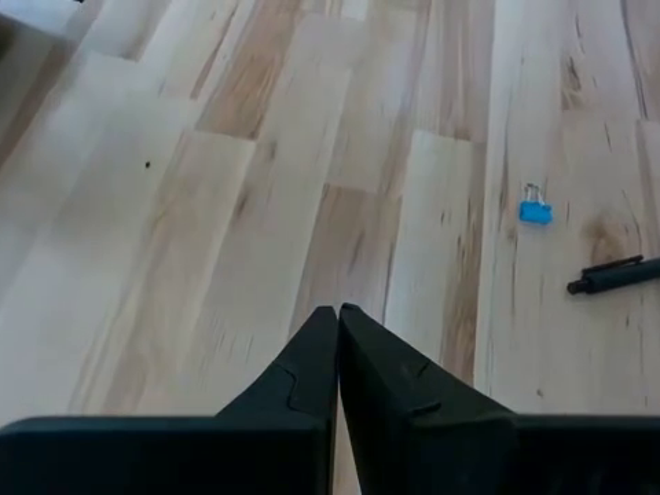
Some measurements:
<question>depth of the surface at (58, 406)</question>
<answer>roughly 0.190 metres</answer>
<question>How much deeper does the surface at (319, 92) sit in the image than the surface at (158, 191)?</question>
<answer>roughly 0.038 metres</answer>
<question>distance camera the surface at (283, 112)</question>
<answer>roughly 0.270 metres</answer>
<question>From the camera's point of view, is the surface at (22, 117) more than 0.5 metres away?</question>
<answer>no</answer>
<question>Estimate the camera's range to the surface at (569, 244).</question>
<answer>roughly 0.245 metres</answer>
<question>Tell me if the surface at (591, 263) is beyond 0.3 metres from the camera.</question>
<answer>no</answer>
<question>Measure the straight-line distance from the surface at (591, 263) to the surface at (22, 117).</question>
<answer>roughly 0.333 metres</answer>
